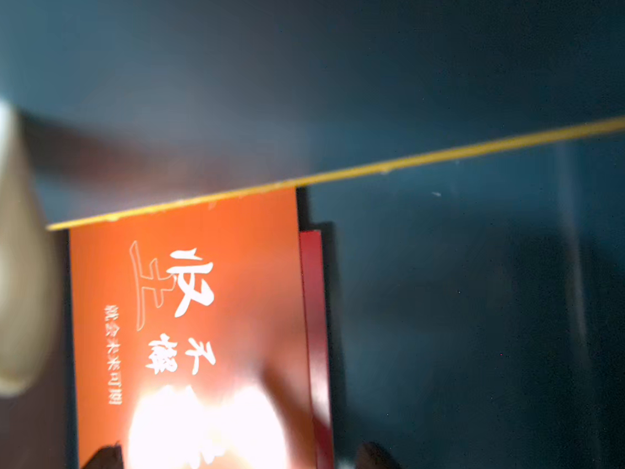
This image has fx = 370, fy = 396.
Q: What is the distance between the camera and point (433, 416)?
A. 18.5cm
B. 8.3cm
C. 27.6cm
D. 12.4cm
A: D.
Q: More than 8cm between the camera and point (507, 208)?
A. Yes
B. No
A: A.
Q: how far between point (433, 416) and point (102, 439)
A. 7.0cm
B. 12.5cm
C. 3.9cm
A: B.
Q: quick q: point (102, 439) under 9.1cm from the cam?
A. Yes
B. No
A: B.
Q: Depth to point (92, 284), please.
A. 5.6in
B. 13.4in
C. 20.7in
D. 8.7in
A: A.
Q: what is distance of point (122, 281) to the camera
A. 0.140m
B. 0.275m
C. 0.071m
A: A.
